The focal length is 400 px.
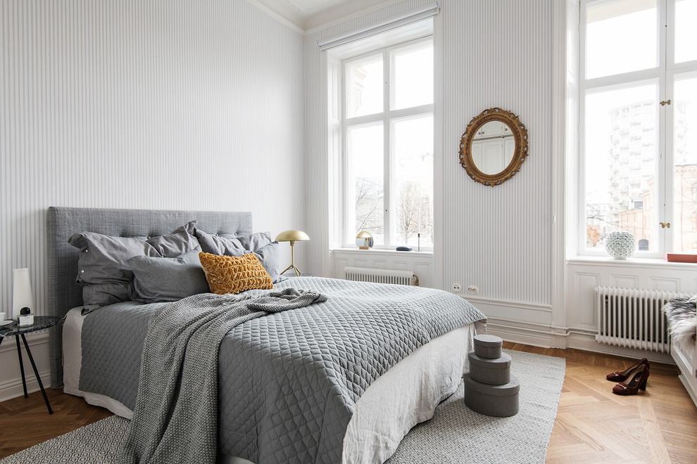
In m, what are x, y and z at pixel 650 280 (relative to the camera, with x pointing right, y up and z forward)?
(2.21, -0.35, 2.96)

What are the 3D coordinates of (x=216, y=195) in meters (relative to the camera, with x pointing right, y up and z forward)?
(-1.16, 0.32, 3.55)

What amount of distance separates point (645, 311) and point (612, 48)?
7.00 ft

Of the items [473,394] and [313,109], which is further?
[313,109]

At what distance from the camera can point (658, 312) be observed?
286cm

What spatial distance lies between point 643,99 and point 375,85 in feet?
8.16

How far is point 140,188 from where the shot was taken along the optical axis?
2.97 meters

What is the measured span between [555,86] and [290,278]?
8.45ft

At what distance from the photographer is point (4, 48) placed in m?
2.30

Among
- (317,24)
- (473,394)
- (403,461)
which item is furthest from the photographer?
(317,24)

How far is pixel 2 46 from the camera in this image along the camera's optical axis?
2.29 meters

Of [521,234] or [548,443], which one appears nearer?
[548,443]

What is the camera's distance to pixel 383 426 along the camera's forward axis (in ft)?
5.43

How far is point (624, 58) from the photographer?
3279 millimetres

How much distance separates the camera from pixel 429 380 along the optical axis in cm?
204

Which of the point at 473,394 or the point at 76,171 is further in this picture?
the point at 76,171

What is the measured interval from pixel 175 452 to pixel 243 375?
418mm

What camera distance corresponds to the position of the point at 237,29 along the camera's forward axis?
3746 mm

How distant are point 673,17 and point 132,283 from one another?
4309 millimetres

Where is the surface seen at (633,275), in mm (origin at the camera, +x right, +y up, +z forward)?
(2129, -324, 3014)

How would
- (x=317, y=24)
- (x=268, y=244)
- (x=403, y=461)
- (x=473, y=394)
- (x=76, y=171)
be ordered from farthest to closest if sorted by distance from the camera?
(x=317, y=24)
(x=268, y=244)
(x=76, y=171)
(x=473, y=394)
(x=403, y=461)

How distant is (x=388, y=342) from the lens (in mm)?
1719

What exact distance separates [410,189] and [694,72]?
2409 millimetres
